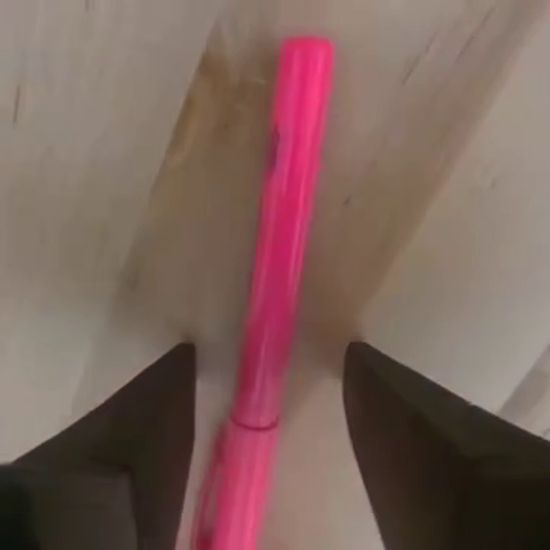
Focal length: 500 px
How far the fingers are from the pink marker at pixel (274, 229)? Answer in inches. 1.2
